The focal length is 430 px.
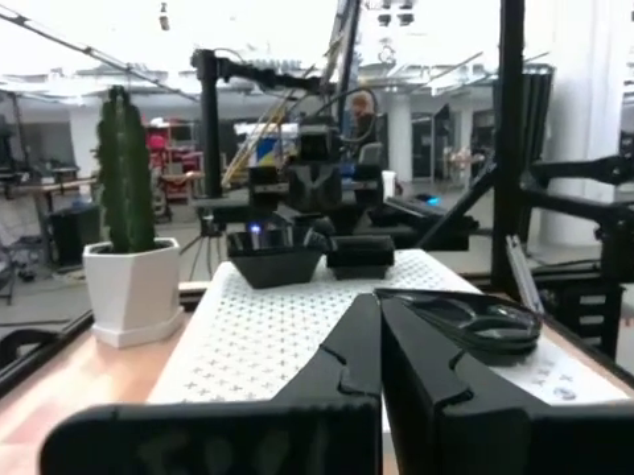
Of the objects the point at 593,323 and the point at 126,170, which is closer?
the point at 126,170

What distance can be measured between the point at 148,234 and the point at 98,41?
4.145m

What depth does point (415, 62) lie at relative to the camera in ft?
12.788

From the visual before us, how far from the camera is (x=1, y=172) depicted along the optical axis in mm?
3794

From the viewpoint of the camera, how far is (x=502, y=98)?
707mm

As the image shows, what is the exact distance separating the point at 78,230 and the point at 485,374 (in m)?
4.221

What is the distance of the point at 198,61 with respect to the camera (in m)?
1.019

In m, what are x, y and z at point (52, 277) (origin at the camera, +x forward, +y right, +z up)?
(3.321, -1.982, -0.304)

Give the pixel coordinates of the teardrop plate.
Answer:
(460, 321)

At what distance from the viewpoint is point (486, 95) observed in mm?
3668

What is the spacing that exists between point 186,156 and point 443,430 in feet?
14.216

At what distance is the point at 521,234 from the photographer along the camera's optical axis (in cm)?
76.4

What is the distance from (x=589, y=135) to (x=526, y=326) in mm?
3913

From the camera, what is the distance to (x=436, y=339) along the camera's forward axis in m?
0.078

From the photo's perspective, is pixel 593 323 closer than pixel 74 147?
Yes

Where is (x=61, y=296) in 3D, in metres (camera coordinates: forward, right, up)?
(2.921, -1.685, -0.391)

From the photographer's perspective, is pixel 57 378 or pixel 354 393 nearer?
pixel 354 393

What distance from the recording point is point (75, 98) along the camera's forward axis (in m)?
4.135
